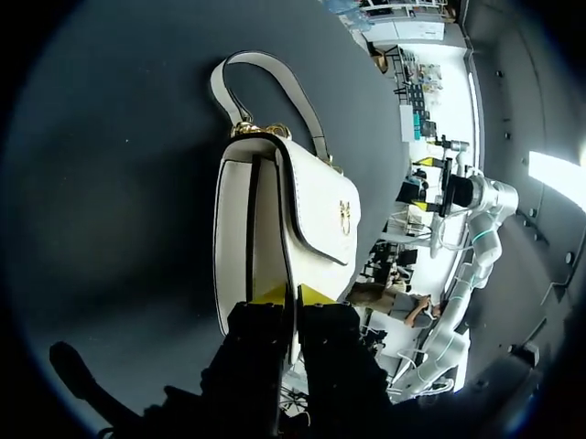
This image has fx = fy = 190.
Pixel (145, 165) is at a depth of 9.6 centimeters.
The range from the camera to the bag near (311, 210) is 11.6 centimeters.
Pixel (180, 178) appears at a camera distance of 12.0 centimeters.
